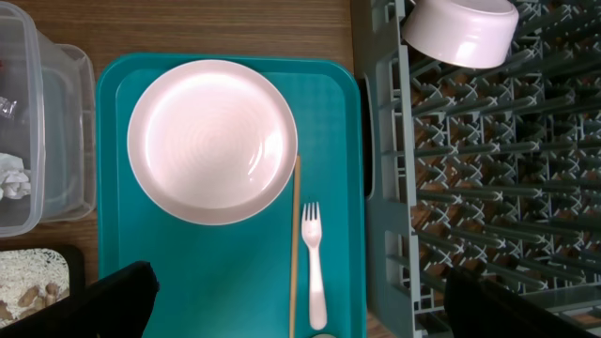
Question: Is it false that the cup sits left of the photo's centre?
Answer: Yes.

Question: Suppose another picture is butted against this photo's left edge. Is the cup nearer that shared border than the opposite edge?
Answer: No.

